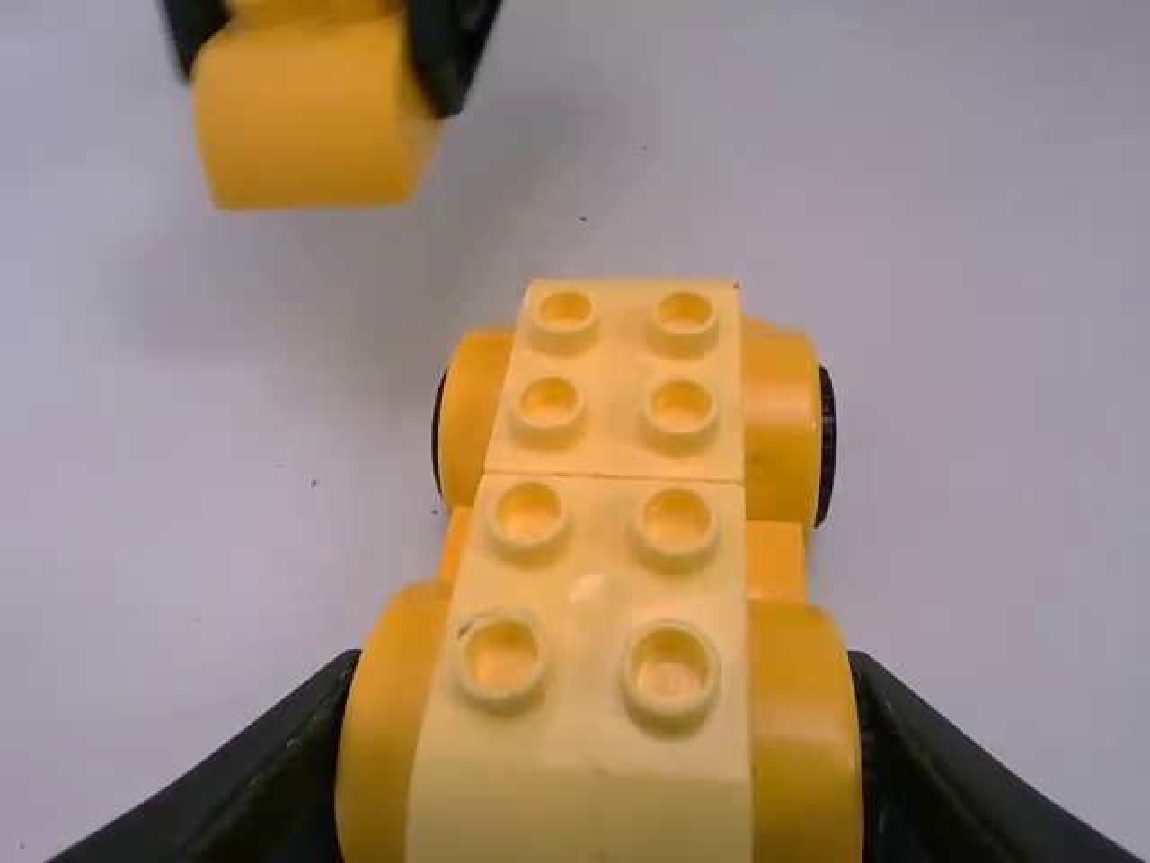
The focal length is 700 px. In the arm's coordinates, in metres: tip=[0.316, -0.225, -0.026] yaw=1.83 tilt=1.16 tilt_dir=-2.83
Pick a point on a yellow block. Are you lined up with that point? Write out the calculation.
Yellow block: pixel (313, 115)
Going straight down, the gripper lands at: (594, 692)
Offset right in the picture ≈ -0.033 m
Offset up in the picture ≈ 0.066 m
Picture right, in the arm's axes = (cos(yaw), sin(yaw)) = (cos(1.83), sin(1.83)) = (-0.256, 0.967)
Picture up, in the arm's axes = (-sin(yaw), cos(yaw)) = (-0.967, -0.256)
Move = offset right · picture right + offset up · picture up = -0.033 · (-0.256, 0.967) + 0.066 · (-0.967, -0.256) = (-0.055, -0.049) m
Goal = tip + move = (0.316, -0.225) + (-0.055, -0.049) = (0.261, -0.274) m
Length of the move = √((-0.055)² + (-0.049)²) = 0.074 m
Lined up (within 0.02 m)? 0.074 ≥ 0.02, so no
